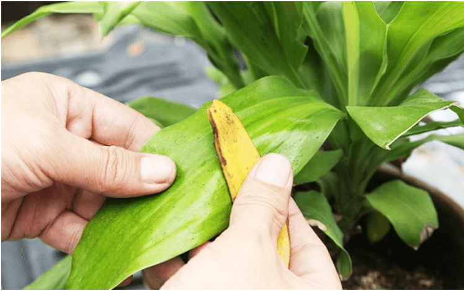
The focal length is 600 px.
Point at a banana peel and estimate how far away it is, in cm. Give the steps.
Location: (239, 158)
Edges: (213, 100), (287, 266)
Span in pixels = sqrt((287 - 213)**2 + (266 - 100)**2) = 182 px
True span ~ 10.5 cm
Depth = focal length * true span / span in pixels = 600 * 10.5 / 182 = 34.6 cm
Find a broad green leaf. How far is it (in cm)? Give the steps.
Location: (395, 117)
Edges: (360, 127), (455, 102)
Span in pixels = sqrt((455 - 360)**2 + (127 - 102)**2) = 98 px
True span ~ 5.4 cm
Depth = focal length * true span / span in pixels = 600 * 5.4 / 98 = 33.1 cm
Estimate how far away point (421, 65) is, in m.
0.399
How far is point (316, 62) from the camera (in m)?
0.468
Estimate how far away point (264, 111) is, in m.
0.367
